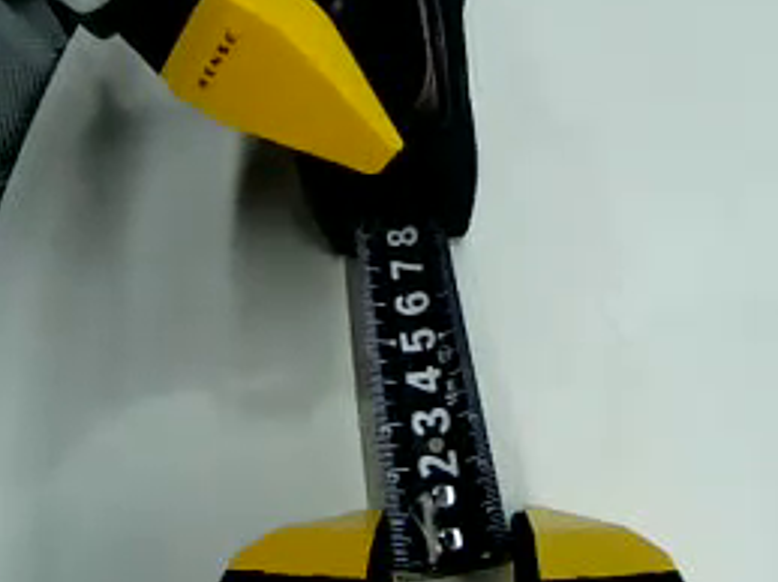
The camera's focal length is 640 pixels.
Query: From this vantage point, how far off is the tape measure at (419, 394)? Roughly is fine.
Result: It's roughly 0.13 m from the lens.
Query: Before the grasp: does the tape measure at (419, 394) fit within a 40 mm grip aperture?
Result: Yes
